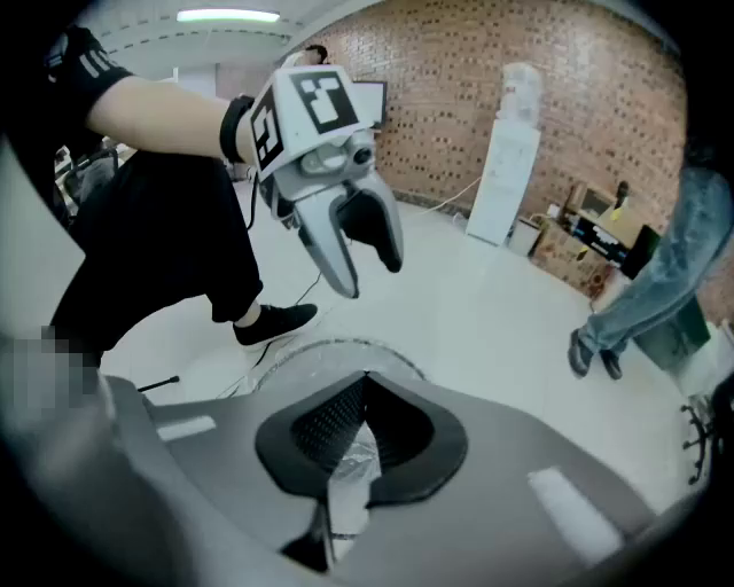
Of the spot at pixel <435, 174> and the spot at pixel <485, 320>, the more distant from the viewpoint is the spot at pixel <435, 174>.
Relative to the camera, the spot at pixel <439, 257> is deeper than the spot at pixel <322, 210> by 80.0 cm.
Along the viewing axis, the spot at pixel <518, 375> lies beyond the spot at pixel <345, 197> by 27.6 cm.
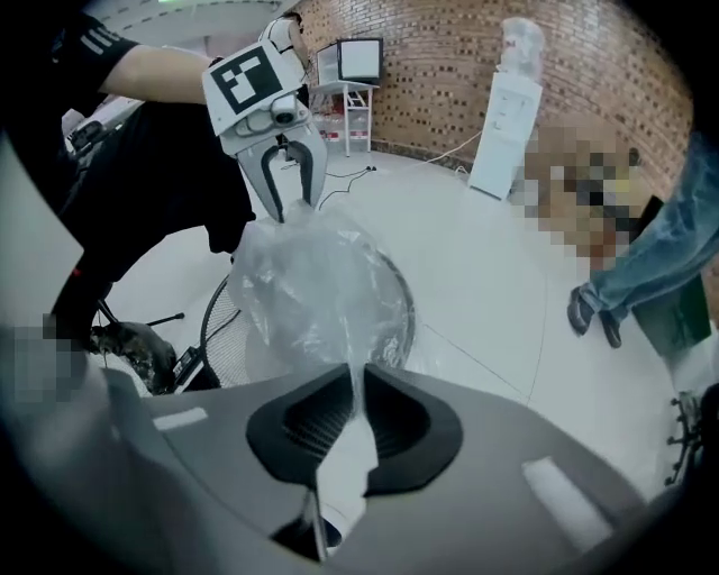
Of the spot at pixel <428, 373> and the spot at pixel <435, 238>, the more distant from the viewpoint is the spot at pixel <435, 238>.
Along the viewing axis, the spot at pixel <456, 297> lies beyond the spot at pixel <251, 171> by 32.2 cm.
